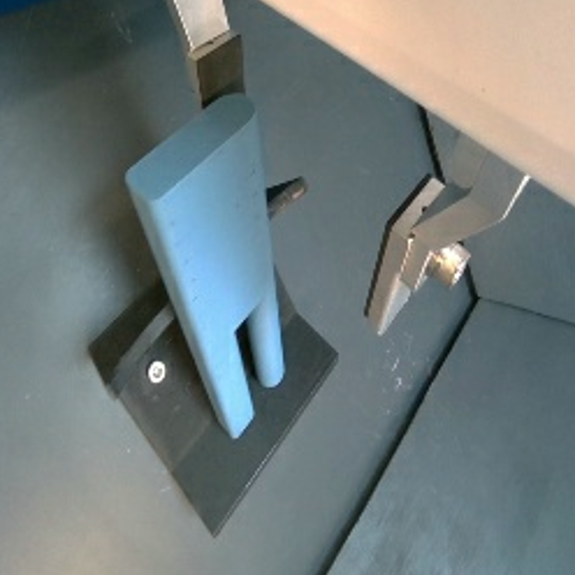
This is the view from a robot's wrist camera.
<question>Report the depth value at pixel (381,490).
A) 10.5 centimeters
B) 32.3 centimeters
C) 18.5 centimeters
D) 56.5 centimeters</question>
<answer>B</answer>
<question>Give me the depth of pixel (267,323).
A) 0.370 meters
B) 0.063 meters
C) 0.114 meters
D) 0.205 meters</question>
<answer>D</answer>
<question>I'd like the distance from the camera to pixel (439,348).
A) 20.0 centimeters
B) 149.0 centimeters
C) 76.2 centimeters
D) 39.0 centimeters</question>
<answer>D</answer>
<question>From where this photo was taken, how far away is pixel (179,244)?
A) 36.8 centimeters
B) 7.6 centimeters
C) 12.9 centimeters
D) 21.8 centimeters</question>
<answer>C</answer>
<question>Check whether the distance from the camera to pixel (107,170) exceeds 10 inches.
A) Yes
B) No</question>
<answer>B</answer>
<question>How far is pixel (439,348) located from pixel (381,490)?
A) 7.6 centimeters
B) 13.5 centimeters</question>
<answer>B</answer>
